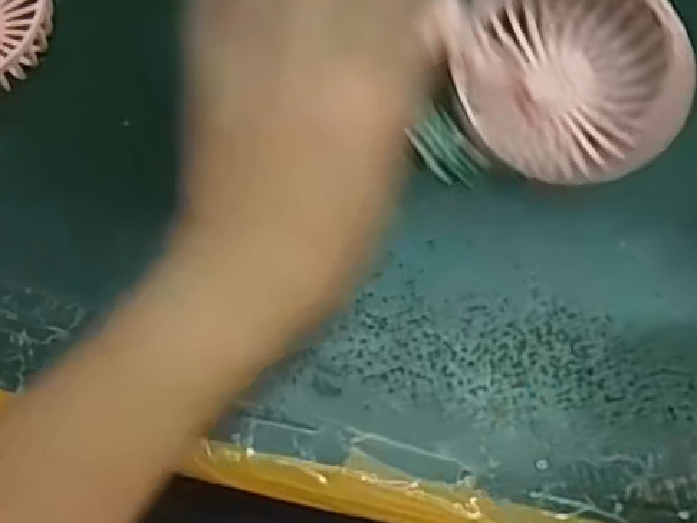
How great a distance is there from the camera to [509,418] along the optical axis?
1.199 feet

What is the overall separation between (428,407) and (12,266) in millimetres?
200

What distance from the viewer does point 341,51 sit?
0.950 feet

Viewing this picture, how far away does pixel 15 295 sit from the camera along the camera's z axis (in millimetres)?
361

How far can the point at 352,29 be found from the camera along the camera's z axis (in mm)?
293

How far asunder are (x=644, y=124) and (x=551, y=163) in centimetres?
3.8

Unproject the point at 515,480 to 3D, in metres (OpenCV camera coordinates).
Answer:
(0.069, 0.094, 0.359)

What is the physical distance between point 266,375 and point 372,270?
0.066m

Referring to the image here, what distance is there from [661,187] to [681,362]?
77mm

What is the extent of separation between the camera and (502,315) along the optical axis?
0.376 metres

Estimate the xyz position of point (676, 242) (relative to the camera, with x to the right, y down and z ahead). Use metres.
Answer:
(0.137, -0.006, 0.387)

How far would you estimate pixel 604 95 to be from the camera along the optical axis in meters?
0.385

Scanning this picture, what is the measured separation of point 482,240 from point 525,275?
0.024 meters

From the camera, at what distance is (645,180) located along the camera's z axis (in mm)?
391

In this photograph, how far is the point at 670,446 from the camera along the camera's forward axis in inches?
14.45

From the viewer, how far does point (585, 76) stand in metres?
0.382

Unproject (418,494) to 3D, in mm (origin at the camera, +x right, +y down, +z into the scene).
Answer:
(29, 100, 355)

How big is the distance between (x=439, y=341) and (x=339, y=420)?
0.056 metres
